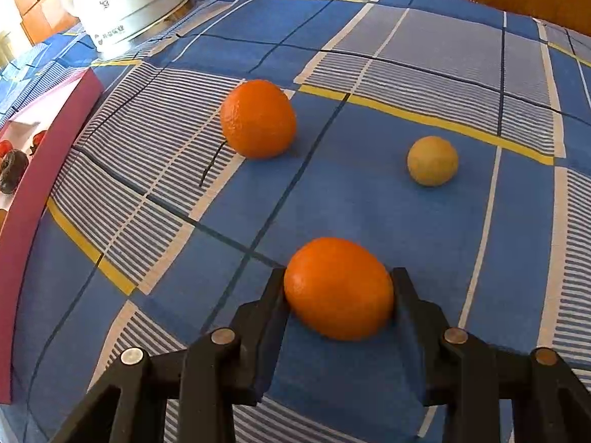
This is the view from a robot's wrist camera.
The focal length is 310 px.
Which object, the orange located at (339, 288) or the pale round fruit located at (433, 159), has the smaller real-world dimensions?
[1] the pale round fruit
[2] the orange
[1] the pale round fruit
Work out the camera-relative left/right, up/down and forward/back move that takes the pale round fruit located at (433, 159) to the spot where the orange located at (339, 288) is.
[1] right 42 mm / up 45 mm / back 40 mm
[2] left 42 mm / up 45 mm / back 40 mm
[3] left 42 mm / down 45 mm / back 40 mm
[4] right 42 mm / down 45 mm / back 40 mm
[3] left 42 mm / down 45 mm / back 40 mm
